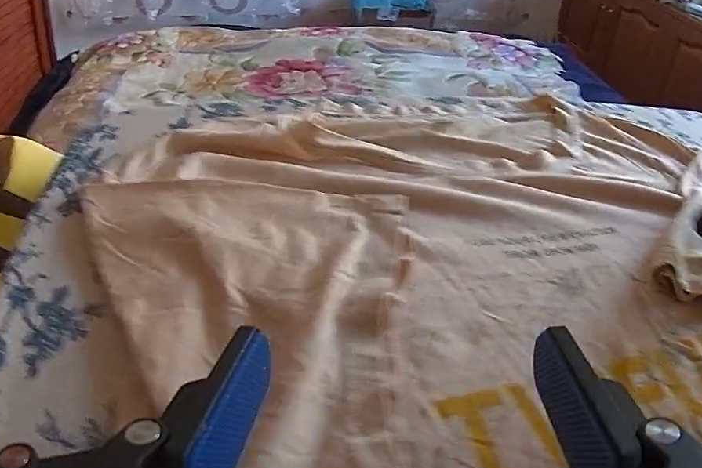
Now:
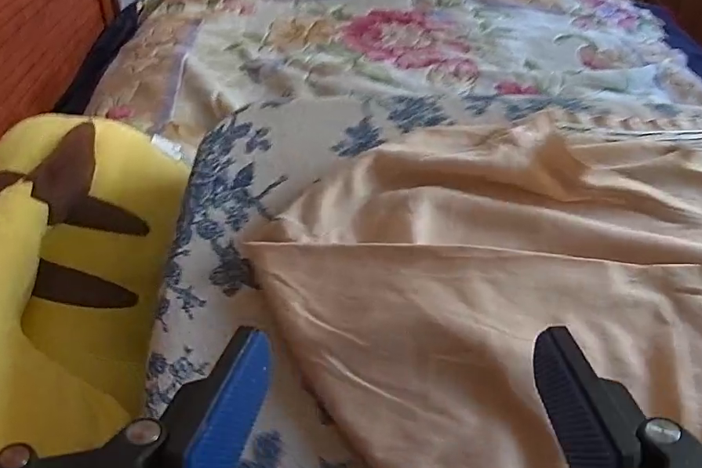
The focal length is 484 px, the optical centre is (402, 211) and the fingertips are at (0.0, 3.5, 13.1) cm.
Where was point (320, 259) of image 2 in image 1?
[115, 190]
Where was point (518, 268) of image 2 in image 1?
[240, 192]
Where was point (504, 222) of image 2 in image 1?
[247, 170]
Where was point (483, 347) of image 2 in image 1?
[193, 232]
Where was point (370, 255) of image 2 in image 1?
[144, 187]
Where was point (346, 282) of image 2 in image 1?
[125, 201]
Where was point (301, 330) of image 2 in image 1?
[93, 226]
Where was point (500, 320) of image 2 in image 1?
[214, 220]
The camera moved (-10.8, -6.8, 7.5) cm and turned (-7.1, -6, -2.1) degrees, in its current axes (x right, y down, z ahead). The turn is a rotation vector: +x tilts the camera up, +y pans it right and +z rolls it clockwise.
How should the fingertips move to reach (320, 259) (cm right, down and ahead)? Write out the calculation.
Same point in image 1: (115, 190)
Lens distortion: too large to triangulate
Estimated depth ≈ 18.8 cm
Right of the camera = (x - centre x) · depth / focal length = (320 - 402) · 18.8 / 484 = -3.2 cm
Down from the camera = (y - centre y) · depth / focal length = (259 - 211) · 18.8 / 484 = 1.9 cm
Offset = (right, down, depth) - fingertips = (-3.2, 1.9, 18.8) - (0.0, 3.5, 13.1) = (-3.2, -1.6, 5.7) cm
Is that point where the fingertips would close? no
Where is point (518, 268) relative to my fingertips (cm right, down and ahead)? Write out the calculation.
Same point in image 1: (240, 192)
Lens distortion: small
Corrected for the turn = (240, 192) rotated by (7.1, 6, 2.1) degrees = (295, 128)
Shift in x = 295 - 518 = -223 px
Pixels from centre = 295 - 402 = -107 px
Depth = (focal length · move right - pixels from centre · move ahead) / shift = (484 · (-10.8) - (-107) · 7.5) / (-223) = (-5227.2 - (-802.5)) / (-223) = -4424.7 / (-223) = 19.8 cm
Right of the camera = (x - centre x) · depth / focal length = (518 - 402) · 19.8 / 484 = 4.7 cm
Down from the camera = (y - centre y) · depth / focal length = (268 - 211) · 19.8 / 484 = 2.3 cm
Offset = (right, down, depth) - fingertips = (4.7, 2.3, 19.8) - (0.0, 3.5, 13.1) = (4.7, -1.2, 6.7) cm
Is that point where the fingertips would close? no
